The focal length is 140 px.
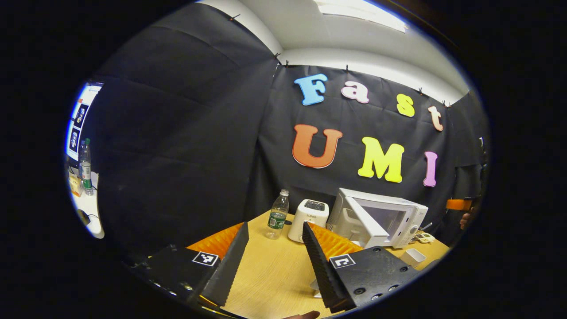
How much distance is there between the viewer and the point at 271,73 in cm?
86.4

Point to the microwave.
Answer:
(394,217)

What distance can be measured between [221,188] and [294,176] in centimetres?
42.9

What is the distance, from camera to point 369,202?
15.38 inches

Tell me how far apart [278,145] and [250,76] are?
544mm

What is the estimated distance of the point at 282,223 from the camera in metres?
0.432

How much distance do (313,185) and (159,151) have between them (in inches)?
32.33

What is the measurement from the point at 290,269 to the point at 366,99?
114.5 centimetres

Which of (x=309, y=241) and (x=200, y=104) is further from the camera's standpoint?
(x=200, y=104)

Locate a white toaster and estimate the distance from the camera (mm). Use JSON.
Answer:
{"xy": [310, 214], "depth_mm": 425}

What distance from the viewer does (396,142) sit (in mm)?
695

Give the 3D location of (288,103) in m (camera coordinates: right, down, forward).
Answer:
(0.054, -0.453, 0.893)

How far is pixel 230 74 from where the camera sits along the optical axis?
61.7 cm

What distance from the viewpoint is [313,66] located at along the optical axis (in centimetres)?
89.3

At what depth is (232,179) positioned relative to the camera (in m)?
0.777

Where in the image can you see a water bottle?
[277,215]

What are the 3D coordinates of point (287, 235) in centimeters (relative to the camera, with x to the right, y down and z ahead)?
(2.6, 30.8, 46.6)

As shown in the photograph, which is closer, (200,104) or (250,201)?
(200,104)

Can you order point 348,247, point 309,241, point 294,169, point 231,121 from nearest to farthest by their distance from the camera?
point 348,247
point 309,241
point 231,121
point 294,169

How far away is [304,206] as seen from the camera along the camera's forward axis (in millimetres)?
484

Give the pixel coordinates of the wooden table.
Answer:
(270, 270)
